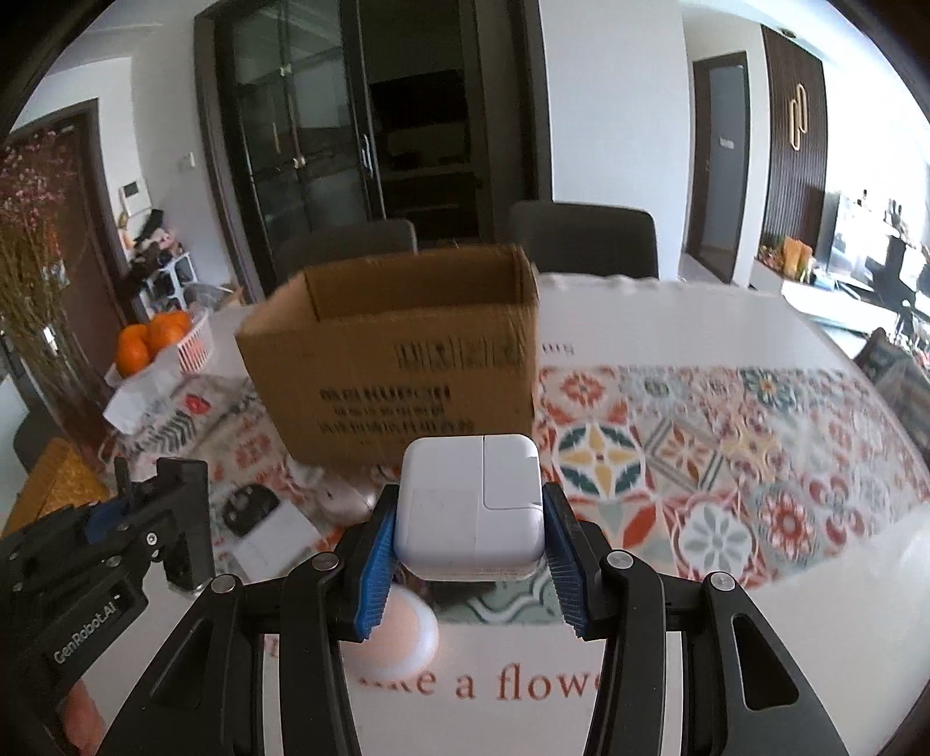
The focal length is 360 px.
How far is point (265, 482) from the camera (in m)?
0.32
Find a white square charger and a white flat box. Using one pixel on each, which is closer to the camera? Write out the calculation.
White square charger: at (473, 505), depth: about 9.9 cm
White flat box: at (272, 541), depth: about 24.9 cm
Compare the depths: 9.9 < 24.9
Closer: white square charger
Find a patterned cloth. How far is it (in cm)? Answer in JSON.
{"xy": [698, 466], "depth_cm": 28.8}
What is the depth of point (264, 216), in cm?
142.0
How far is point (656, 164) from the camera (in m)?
1.08
